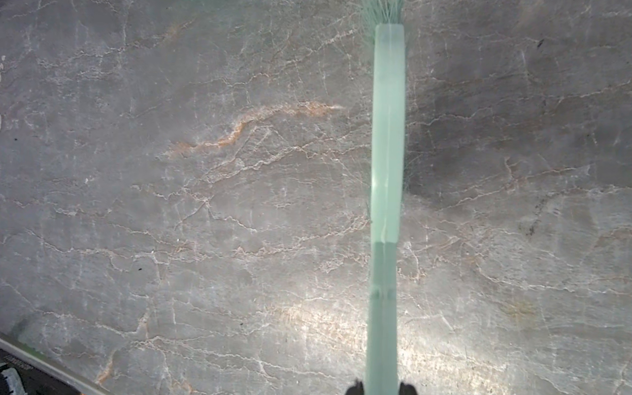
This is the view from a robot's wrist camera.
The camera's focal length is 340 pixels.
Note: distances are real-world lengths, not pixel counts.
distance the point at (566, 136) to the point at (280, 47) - 22.5 cm.
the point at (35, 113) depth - 44.6 cm.
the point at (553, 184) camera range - 19.7 cm.
